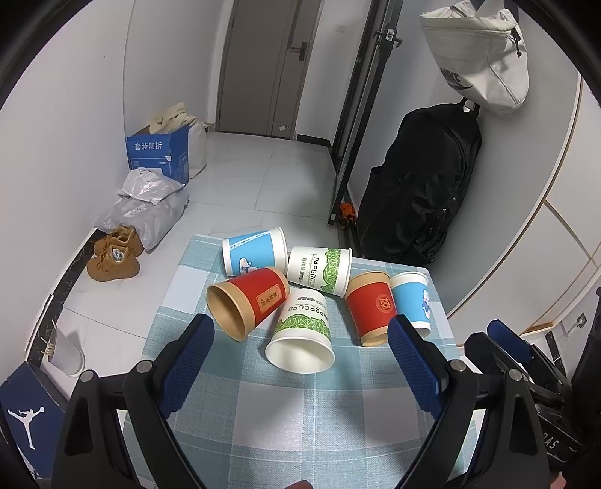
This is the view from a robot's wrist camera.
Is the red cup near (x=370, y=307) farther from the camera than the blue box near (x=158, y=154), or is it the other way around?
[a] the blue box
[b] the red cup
a
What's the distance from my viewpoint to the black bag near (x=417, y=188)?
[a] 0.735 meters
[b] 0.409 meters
b
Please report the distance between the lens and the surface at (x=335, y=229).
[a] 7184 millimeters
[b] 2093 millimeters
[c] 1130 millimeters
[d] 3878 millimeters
c
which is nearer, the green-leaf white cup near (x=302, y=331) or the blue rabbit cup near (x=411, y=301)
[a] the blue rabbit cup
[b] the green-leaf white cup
b
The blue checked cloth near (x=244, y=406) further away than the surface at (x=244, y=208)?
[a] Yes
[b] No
b
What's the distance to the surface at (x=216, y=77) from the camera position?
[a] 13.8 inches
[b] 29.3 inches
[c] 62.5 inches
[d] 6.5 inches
c
